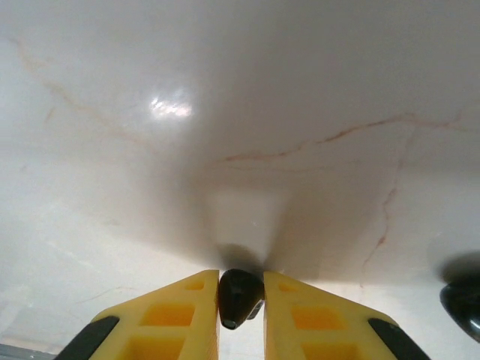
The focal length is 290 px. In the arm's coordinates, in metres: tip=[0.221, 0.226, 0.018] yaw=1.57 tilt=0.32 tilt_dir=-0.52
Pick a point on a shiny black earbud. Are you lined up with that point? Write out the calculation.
Shiny black earbud: at (238, 294)
Where the gripper would land: (242, 285)
Gap right in the image ≈ 0.000 m
Gap up in the image ≈ 0.007 m, after correcting for the viewing angle (in raw pixels, the point is below the landing spot)
Image right, in the arm's axes = (cos(yaw), sin(yaw)) = (cos(1.57), sin(1.57)) = (0.001, 1.000)
Image up, in the arm's axes = (-sin(yaw), cos(yaw)) = (-1.000, 0.001)
Move = gap right × image right + gap up × image up = 0.000 × (0.001, 1.000) + 0.007 × (-1.000, 0.001) = (-0.007, 0.000) m
New position = tip + move = (0.221, 0.226) + (-0.007, 0.000) = (0.214, 0.226) m
Distance to move = √((-0.007)² + 0.000²) = 0.007 m
Lined up (within 0.02 m)? 0.007 < 0.02, so yes
